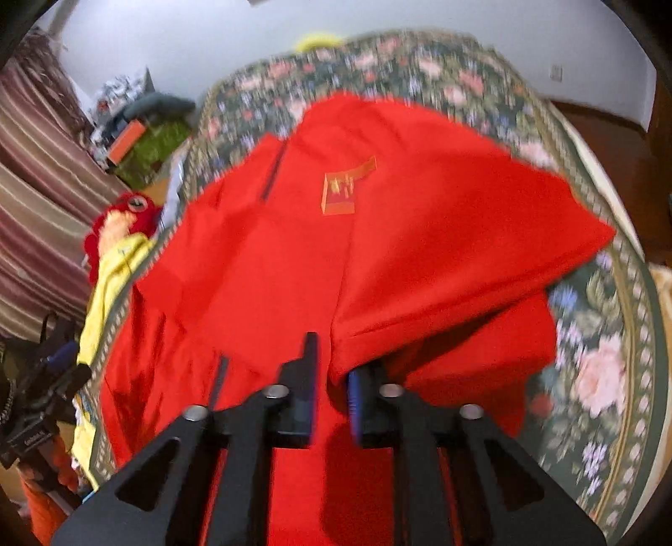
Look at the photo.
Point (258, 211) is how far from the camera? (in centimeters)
26.2 centimeters.
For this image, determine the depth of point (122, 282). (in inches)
15.2 inches.
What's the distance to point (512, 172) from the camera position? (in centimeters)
15.2 centimeters.
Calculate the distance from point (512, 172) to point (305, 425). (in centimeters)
21.4 centimeters.
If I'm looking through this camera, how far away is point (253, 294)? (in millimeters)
220 millimeters.
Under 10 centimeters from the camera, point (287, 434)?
Yes.
